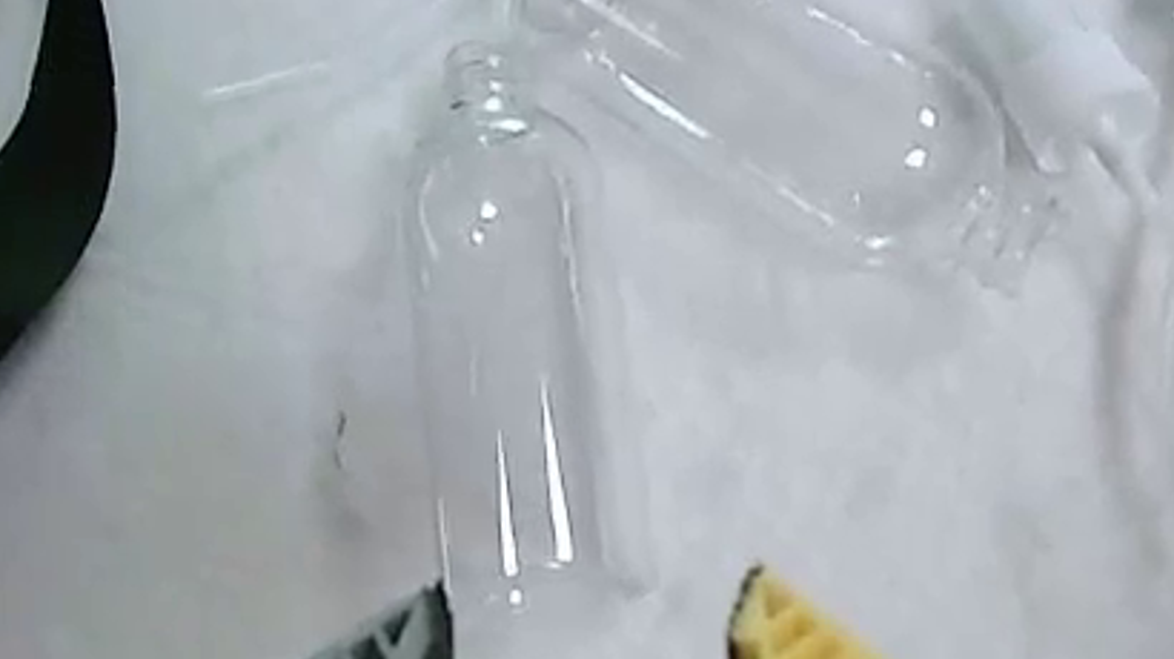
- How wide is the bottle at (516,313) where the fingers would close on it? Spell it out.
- Four centimetres.
